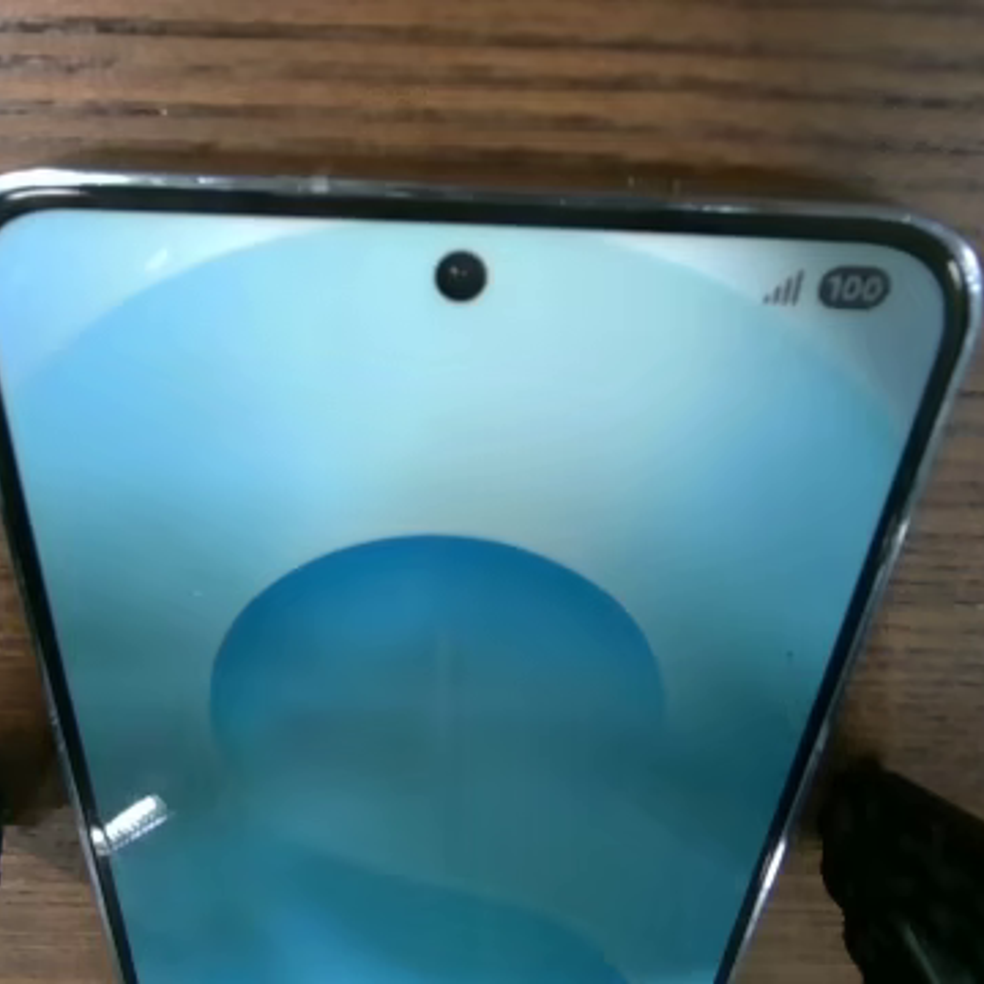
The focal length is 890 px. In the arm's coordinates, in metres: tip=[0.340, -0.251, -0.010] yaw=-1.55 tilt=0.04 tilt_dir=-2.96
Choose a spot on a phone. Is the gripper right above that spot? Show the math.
Phone: at (457, 455)
Where the gripper would land: (422, 807)
Error right in the picture ≈ 0.003 m
Error up in the picture ≈ 0.043 m
Picture right, in the arm's axes = (cos(yaw), sin(yaw)) = (cos(-1.55), sin(-1.55)) = (0.021, -1.000)
Picture up, in the arm's axes = (-sin(yaw), cos(yaw)) = (1.000, 0.021)
Move = error right × picture right + error up × picture up = 0.003 × (0.021, -1.000) + 0.043 × (1.000, 0.021) = (0.043, -0.002) m
New position = tip + move = (0.340, -0.251) + (0.043, -0.002) = (0.383, -0.253) m
Length of the move = √(0.043² + (-0.002)²) = 0.043 m
Lined up (within 0.02 m)? 0.043 ≥ 0.02, so no
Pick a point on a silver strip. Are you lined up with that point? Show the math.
Silver strip: at (50, 179)
Where the gripper would land: (422, 807)
Error right in the picture ≈ -0.029 m
Error up in the picture ≈ 0.065 m
Picture right, in the arm's axes = (cos(yaw), sin(yaw)) = (cos(-1.55), sin(-1.55)) = (0.021, -1.000)
Picture up, in the arm's axes = (-sin(yaw), cos(yaw)) = (1.000, 0.021)
Move = error right × picture right + error up × picture up = -0.029 × (0.021, -1.000) + 0.065 × (1.000, 0.021) = (0.064, 0.030) m
New position = tip + move = (0.340, -0.251) + (0.064, 0.030) = (0.404, -0.221) m
Length of the move = √(0.064² + 0.030²) = 0.071 m
Lined up (within 0.02 m)? 0.071 ≥ 0.02, so no
